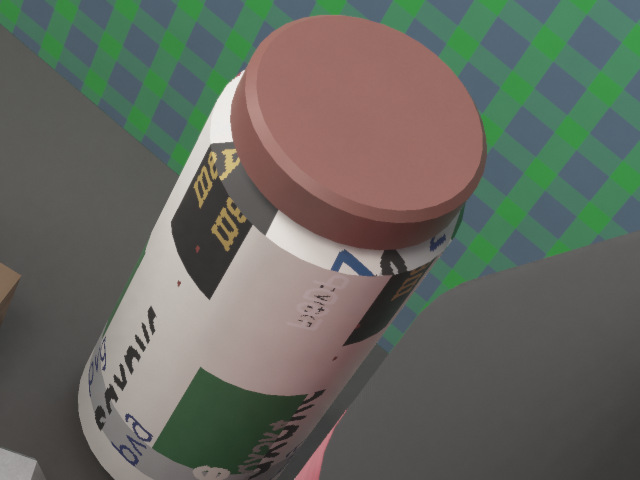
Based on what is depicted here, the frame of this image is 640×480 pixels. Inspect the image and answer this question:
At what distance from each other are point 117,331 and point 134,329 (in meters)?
0.014

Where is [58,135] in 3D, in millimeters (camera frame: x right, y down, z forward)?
(-83, -33, 565)

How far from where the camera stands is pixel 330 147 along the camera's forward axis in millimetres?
395

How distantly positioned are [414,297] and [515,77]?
0.600ft

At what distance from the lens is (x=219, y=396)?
1.472 feet

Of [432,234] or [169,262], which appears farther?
[169,262]

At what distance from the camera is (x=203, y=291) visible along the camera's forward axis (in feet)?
1.397

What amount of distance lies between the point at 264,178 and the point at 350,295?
36mm

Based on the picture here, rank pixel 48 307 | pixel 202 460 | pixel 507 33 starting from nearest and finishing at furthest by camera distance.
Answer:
pixel 202 460 → pixel 48 307 → pixel 507 33

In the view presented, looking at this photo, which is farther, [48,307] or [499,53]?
[499,53]

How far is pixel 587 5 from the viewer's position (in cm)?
84.9

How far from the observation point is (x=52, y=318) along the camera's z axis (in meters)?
0.526

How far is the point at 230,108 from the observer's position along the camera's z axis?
41.4 cm

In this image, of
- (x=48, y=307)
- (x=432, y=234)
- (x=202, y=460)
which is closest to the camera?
(x=432, y=234)

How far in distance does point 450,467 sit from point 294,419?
0.162 meters

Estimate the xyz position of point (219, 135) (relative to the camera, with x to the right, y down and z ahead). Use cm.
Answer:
(-2.3, -2.4, 41.0)

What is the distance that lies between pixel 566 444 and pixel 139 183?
11.69 inches

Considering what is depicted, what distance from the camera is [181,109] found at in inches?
41.69

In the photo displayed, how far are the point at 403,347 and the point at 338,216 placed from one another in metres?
0.072

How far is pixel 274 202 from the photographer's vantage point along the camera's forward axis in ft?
1.301

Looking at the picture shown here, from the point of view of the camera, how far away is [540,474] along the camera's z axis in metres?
0.293

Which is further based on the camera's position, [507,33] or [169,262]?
[507,33]

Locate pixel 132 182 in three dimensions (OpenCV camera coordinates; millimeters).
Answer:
(-60, -18, 565)
